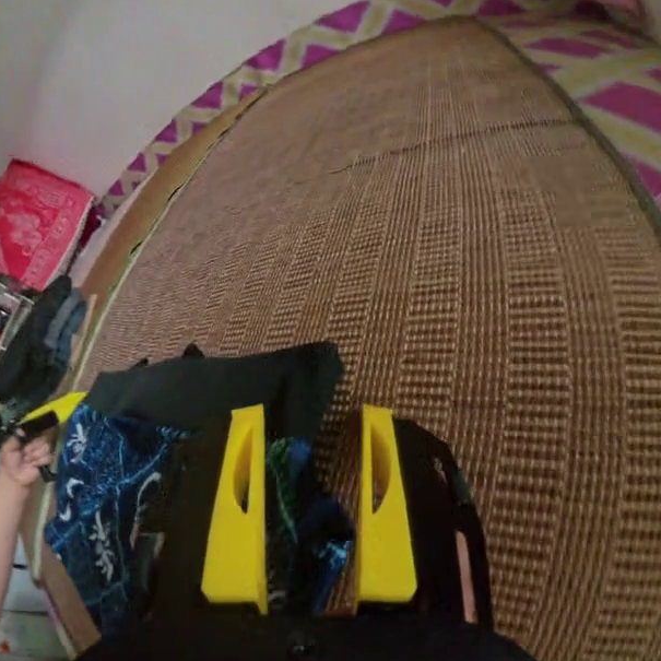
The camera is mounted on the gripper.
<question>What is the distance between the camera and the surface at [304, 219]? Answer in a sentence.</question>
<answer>The surface at [304, 219] appears at a camera distance of 13.7 inches.</answer>
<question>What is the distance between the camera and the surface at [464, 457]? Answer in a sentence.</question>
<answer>The surface at [464, 457] appears at a camera distance of 5.6 inches.</answer>
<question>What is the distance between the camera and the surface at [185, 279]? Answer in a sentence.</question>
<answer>The surface at [185, 279] appears at a camera distance of 17.7 inches.</answer>
